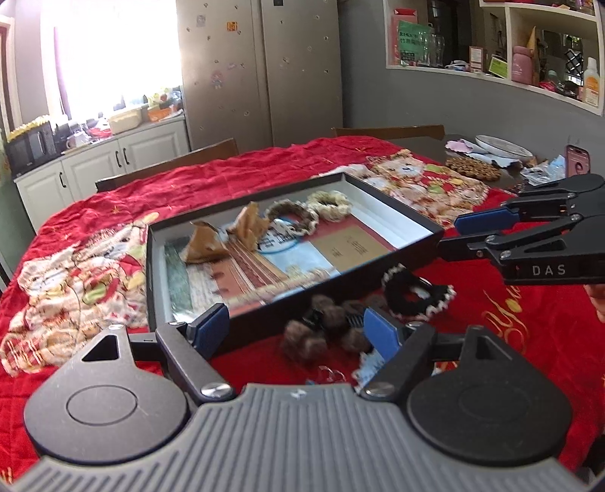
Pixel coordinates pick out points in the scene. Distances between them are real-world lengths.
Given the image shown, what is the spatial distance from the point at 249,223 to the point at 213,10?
4.463 feet

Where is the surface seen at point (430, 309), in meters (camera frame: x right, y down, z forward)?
(0.114, 0.060, 0.221)

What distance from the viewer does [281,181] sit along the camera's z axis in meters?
0.52

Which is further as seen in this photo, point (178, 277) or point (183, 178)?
point (183, 178)

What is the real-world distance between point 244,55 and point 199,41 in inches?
9.84

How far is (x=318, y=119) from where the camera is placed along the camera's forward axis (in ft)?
5.05

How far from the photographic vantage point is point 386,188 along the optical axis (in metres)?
0.47

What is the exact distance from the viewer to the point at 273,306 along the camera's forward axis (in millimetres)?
221

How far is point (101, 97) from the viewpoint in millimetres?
1546

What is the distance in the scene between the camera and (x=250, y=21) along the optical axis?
1110mm

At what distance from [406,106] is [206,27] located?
1074 mm

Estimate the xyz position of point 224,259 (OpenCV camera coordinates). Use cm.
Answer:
(-9.0, 2.2, 32.8)

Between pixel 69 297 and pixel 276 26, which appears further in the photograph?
pixel 276 26

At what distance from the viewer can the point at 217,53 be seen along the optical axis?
1145 mm

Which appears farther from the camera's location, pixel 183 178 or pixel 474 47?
pixel 474 47

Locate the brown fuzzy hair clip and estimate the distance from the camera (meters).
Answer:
[325, 329], 0.213 meters

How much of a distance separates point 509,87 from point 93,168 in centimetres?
220.2

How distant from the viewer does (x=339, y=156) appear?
2.054ft
